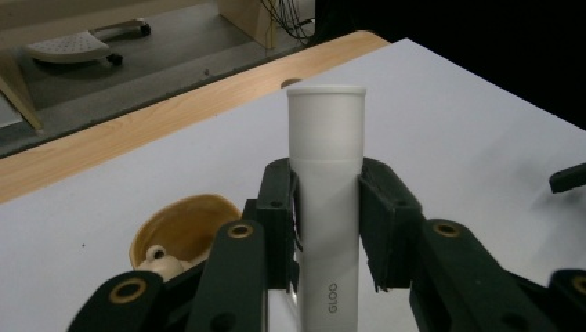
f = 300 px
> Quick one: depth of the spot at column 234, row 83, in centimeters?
about 48.1 cm
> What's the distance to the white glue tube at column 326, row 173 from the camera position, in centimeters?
about 8.2 cm
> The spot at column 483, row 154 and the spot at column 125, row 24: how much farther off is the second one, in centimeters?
about 140.1 cm
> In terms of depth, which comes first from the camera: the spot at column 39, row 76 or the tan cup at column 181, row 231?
the tan cup at column 181, row 231
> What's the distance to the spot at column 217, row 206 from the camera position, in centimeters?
about 22.5 cm
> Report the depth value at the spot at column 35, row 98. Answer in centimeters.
about 137.7 cm
